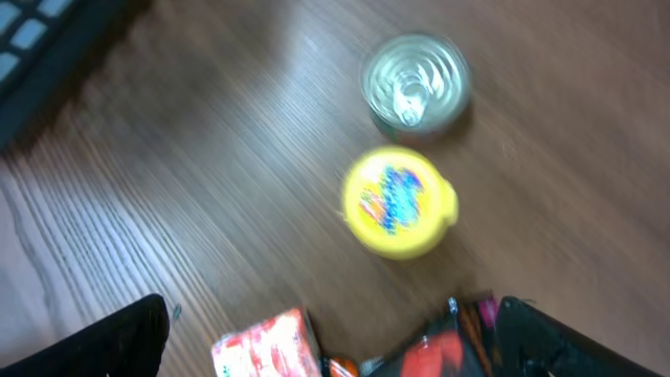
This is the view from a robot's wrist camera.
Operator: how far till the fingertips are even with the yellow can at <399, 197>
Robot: 0.083 metres
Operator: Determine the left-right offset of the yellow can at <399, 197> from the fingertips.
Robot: right 0.034 metres
